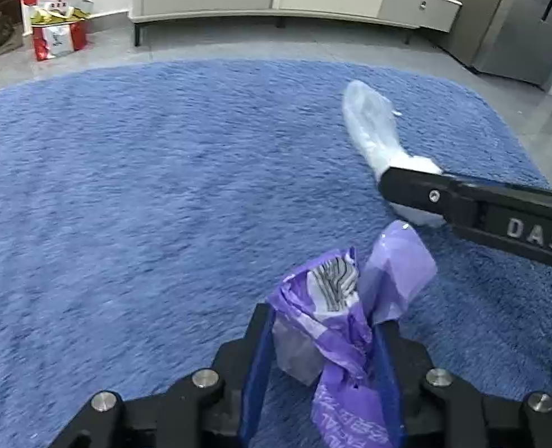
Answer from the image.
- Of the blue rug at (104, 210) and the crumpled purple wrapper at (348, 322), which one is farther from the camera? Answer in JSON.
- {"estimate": "blue rug"}
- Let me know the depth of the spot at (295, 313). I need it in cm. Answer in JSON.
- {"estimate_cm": 11.5}
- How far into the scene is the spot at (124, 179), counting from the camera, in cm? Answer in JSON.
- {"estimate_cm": 18.5}
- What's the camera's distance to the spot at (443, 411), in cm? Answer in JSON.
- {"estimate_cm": 6.4}
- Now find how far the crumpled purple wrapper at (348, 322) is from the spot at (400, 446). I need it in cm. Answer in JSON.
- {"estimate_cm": 4.9}
